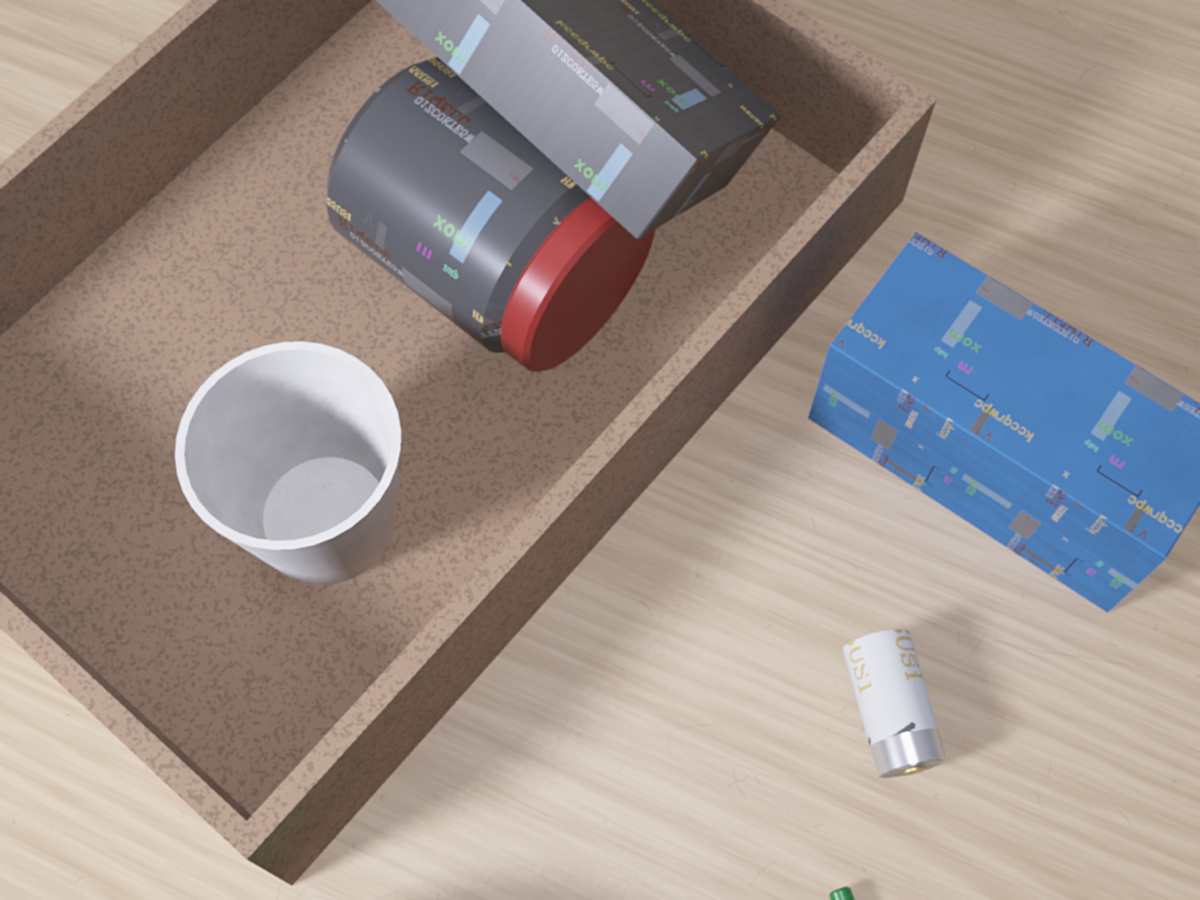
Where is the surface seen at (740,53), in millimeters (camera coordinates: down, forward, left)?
(-170, 649, -60)

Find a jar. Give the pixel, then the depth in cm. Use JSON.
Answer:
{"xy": [479, 219], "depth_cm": 56.4}

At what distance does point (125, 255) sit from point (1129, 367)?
1.358ft

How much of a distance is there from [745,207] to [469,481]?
0.172 meters

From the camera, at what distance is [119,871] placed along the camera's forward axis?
0.559 metres

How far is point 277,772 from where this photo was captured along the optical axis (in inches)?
22.41

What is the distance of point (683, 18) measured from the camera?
0.659 m

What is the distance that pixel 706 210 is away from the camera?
660mm

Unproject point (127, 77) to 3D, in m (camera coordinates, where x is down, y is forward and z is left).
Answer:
(-0.148, 0.602, 0.188)

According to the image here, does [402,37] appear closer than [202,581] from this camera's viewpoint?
No

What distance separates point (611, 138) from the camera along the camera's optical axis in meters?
0.548

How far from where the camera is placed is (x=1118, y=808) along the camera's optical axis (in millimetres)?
565

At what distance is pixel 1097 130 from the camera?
67.8cm

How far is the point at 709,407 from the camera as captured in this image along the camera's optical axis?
614mm

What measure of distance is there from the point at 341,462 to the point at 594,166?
16.0cm

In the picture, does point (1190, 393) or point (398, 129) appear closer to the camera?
point (398, 129)

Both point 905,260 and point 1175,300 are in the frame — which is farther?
point 1175,300

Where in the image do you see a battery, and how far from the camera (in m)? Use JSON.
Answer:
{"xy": [894, 703], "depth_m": 0.554}

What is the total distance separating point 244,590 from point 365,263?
0.151m
